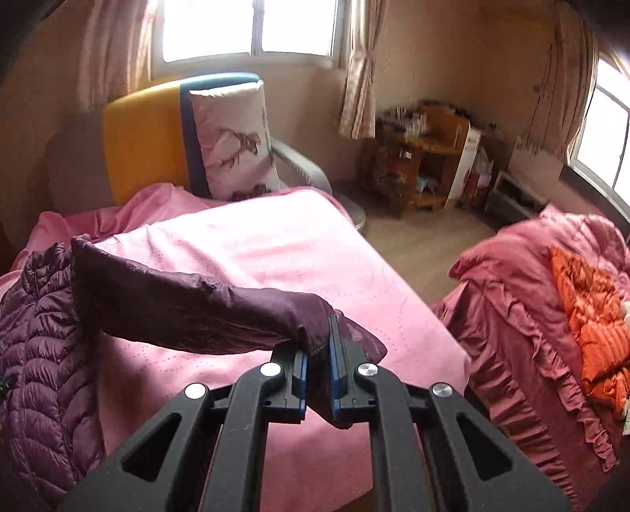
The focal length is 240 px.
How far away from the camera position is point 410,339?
0.323 metres

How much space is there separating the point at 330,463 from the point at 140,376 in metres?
0.270

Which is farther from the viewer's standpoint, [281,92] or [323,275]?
[281,92]

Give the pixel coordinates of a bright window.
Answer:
(252,28)

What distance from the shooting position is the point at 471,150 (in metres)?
1.501

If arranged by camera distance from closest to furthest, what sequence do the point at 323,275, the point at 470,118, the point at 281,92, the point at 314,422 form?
the point at 314,422 < the point at 323,275 < the point at 281,92 < the point at 470,118

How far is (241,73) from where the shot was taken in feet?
2.888

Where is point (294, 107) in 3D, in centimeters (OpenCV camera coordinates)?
(-12.6, -96.4, 123.8)

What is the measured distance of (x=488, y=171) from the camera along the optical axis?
170.9cm

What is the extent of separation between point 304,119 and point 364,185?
73.0 centimetres

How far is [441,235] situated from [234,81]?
61.51 inches

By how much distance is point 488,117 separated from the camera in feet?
5.333

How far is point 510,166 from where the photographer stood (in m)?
1.647

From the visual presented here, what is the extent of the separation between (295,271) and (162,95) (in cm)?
100.9

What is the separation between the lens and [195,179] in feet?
3.067

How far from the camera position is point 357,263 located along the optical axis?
42.8 centimetres

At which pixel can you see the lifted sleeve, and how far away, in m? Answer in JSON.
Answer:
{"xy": [205, 310], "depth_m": 0.101}

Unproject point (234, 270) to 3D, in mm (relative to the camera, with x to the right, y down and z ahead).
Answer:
(-136, 8, 389)

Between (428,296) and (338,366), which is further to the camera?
(428,296)
